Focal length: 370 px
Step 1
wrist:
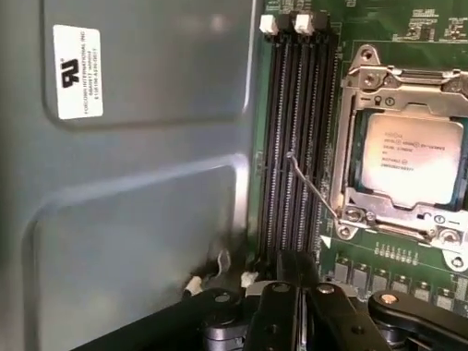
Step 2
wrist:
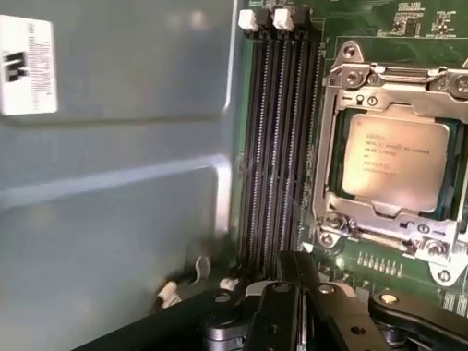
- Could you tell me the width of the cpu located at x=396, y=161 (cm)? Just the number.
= 4.2
